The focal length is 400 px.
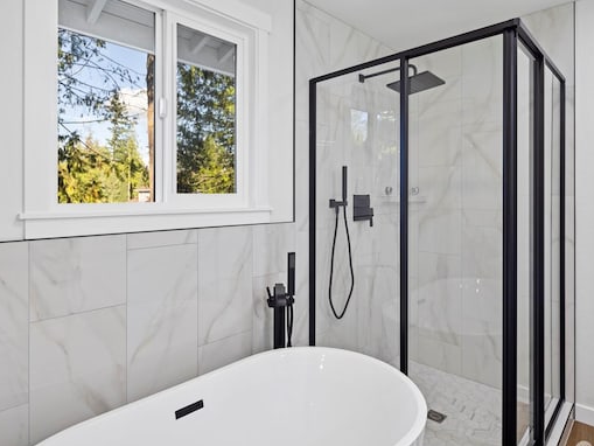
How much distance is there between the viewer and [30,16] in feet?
4.58

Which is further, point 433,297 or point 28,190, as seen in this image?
point 433,297

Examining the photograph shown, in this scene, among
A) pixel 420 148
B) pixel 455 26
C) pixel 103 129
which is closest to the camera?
pixel 103 129

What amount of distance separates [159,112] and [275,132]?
0.66 metres

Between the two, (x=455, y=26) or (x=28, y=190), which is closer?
(x=28, y=190)

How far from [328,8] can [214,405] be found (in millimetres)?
2356

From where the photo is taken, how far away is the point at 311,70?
8.14ft

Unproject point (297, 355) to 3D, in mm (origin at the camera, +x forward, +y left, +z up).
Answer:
(1955, 1, -642)

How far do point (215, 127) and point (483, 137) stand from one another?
129 cm

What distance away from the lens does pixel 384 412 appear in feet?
5.50

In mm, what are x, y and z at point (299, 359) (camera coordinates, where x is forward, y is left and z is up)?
(1952, -10, -658)

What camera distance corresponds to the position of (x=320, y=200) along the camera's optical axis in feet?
8.12

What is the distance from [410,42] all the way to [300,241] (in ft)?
6.07

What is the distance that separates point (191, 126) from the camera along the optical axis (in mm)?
1989

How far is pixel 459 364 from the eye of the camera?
1970mm

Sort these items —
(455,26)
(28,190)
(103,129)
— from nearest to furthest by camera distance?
(28,190) < (103,129) < (455,26)

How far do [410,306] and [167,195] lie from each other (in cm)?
134

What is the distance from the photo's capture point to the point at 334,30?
267cm

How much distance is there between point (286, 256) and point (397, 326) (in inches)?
28.1

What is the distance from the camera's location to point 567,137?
2554mm

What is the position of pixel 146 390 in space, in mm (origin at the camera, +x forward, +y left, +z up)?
(1725, 650, -722)

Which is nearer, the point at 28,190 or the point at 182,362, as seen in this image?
the point at 28,190

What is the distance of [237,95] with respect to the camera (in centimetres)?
218
